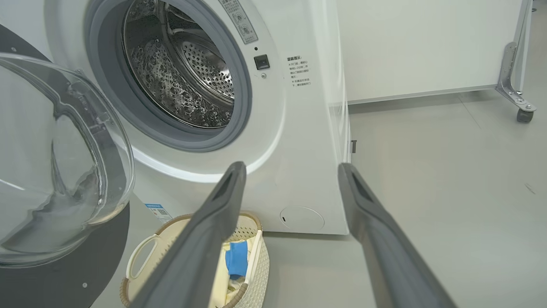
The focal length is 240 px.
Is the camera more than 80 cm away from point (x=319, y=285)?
no
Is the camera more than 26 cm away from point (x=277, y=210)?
yes
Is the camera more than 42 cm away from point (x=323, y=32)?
no
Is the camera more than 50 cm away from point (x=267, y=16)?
no
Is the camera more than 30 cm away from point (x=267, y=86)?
yes
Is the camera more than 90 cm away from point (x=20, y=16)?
no
